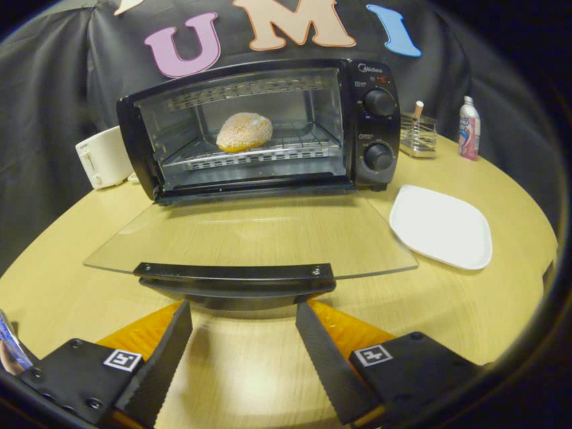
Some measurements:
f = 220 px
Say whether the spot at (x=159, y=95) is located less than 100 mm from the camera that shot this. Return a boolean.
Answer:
False
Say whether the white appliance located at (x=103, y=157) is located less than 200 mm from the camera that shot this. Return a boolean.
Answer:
False
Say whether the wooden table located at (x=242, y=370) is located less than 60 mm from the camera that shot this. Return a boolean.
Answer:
False
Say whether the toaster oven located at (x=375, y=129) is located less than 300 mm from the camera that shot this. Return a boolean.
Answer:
True
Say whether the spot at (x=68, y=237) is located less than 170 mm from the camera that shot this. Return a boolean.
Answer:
False
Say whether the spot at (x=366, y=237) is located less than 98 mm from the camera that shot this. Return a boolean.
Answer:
False
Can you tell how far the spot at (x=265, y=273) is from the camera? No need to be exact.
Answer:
124 mm.
